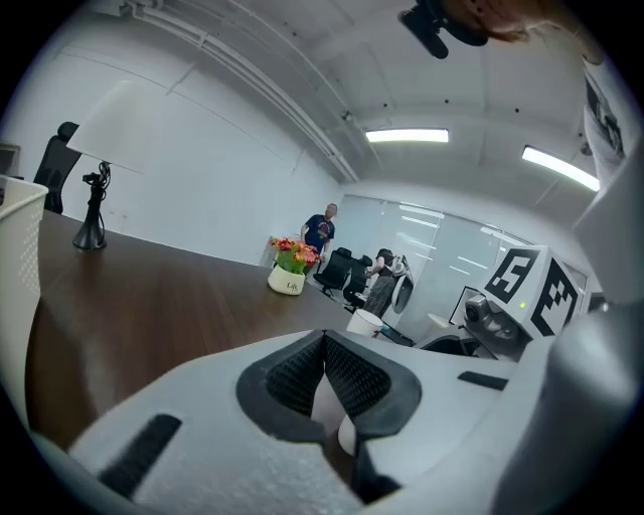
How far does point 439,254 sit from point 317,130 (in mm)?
2874

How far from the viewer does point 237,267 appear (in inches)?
20.87

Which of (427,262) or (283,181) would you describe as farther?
(283,181)

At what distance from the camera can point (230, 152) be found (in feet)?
6.04

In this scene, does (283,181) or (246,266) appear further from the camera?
(283,181)

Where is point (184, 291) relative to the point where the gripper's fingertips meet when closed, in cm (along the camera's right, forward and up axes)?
(-29.7, 14.1, -2.2)

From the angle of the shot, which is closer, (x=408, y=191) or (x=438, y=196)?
(x=438, y=196)

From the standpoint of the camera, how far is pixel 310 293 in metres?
0.62

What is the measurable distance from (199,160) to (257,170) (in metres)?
0.92

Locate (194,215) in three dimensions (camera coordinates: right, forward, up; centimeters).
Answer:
(-188.1, 182.2, 59.6)

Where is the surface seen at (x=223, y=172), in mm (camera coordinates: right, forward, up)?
(-1483, 1896, 1270)

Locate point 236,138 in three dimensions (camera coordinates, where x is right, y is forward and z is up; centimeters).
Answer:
(-130.7, 180.9, 182.3)

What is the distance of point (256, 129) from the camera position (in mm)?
1931

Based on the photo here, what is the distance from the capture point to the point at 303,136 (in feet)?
8.35

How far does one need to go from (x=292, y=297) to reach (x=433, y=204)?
9.593 ft

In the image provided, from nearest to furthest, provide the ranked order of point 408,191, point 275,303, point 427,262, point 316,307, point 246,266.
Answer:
point 275,303, point 316,307, point 246,266, point 427,262, point 408,191

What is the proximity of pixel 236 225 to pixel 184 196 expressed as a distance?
37.00 inches

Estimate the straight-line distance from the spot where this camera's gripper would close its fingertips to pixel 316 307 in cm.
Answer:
41.3

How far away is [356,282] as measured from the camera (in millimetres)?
2423

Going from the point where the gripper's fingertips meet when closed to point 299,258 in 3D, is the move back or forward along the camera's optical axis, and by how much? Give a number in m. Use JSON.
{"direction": "forward", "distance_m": 0.338}

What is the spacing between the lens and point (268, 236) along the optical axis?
281.9 cm

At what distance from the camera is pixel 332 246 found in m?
3.40

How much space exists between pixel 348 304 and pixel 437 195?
8.384 ft

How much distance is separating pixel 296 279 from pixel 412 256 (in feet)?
8.14

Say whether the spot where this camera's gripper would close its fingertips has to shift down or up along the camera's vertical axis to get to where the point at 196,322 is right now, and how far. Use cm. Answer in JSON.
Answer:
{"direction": "down", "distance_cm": 6.0}

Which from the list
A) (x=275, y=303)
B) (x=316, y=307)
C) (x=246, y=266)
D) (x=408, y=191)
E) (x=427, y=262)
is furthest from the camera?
(x=408, y=191)

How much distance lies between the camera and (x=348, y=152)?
10.170 feet
